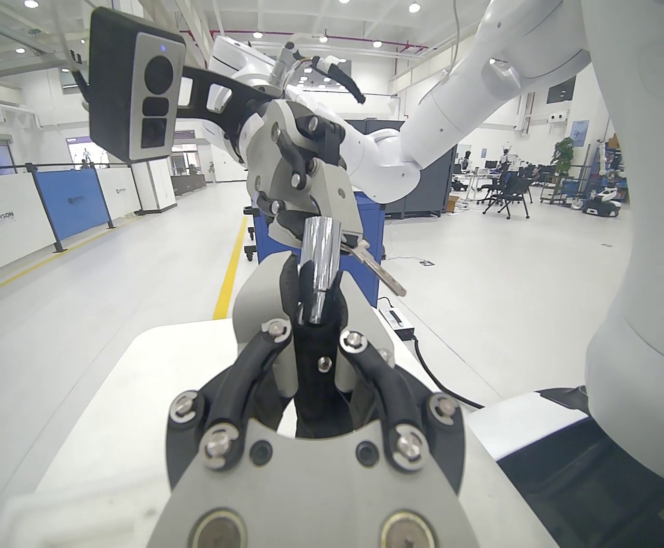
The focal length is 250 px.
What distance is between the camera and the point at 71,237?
3879mm

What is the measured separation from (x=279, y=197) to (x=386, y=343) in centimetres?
12.1

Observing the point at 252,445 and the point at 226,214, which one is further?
the point at 226,214

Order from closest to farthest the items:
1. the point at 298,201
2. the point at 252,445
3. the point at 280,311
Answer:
the point at 252,445
the point at 280,311
the point at 298,201

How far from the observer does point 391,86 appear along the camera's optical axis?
6404mm

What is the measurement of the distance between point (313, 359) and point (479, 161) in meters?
8.05

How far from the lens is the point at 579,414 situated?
0.58 metres

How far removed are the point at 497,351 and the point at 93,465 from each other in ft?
5.74

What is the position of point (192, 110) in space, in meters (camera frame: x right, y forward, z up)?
(-0.091, 0.173, 0.121)

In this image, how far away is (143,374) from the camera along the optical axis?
46.7cm

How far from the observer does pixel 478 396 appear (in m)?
1.14

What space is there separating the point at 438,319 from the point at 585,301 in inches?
50.05

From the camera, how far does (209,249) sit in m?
3.19

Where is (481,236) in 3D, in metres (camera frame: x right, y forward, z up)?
(2.297, 3.423, 0.589)

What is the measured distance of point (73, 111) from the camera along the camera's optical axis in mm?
4540

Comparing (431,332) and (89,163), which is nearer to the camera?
(431,332)

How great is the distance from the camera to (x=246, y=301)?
0.298 ft

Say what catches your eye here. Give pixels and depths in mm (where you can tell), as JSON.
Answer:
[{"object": "white tabletop", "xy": [103, 414], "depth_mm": 383}, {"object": "key", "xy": [381, 273]}]
